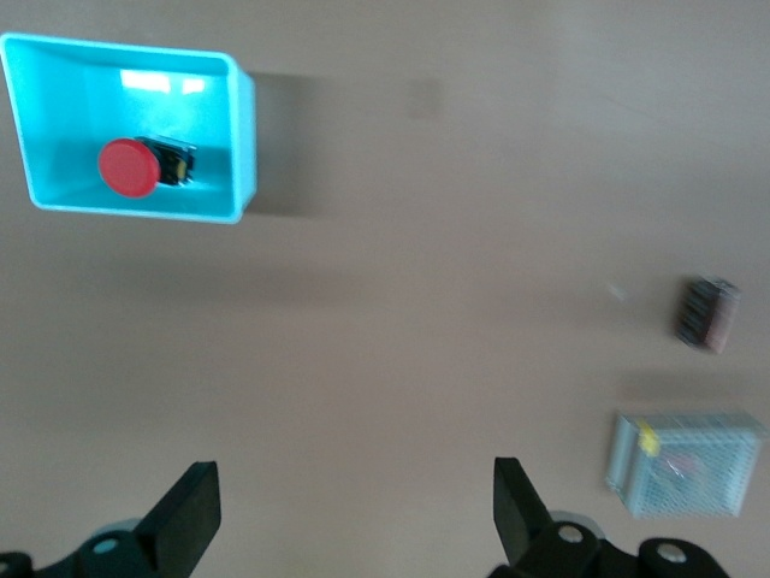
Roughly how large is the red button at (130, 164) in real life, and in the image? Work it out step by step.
Physical size ≈ 3.7 cm
Edge pixels: (117, 192), (141, 144)
Apparent size = √((141 - 117)² + (192 - 144)²) = 54 px
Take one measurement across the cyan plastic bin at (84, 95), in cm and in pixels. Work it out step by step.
Physical size ≈ 11.1 cm
Edge pixels: (120, 215), (133, 45)
Apparent size = √((133 - 120)² + (215 - 45)²) = 170 px
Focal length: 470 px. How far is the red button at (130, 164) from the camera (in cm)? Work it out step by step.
Depth = focal length · physical size / apparent size = 470 · 3.7 / 54 = 32.2 cm
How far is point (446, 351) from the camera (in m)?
0.445
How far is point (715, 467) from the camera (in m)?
0.455
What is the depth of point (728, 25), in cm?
35.2
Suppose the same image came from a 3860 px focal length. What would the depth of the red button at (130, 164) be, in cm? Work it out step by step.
Depth = focal length · physical size / apparent size = 3860 · 3.7 / 54 = 264.5 cm
